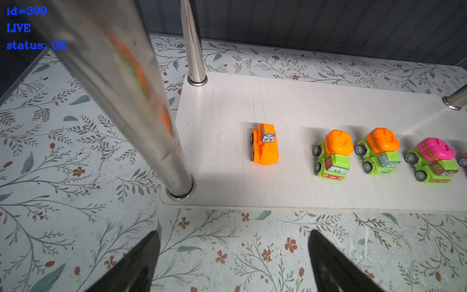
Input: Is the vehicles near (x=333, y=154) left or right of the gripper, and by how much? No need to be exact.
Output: Right 0.11 meters
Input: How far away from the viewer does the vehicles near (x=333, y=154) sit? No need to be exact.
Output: 0.19 meters
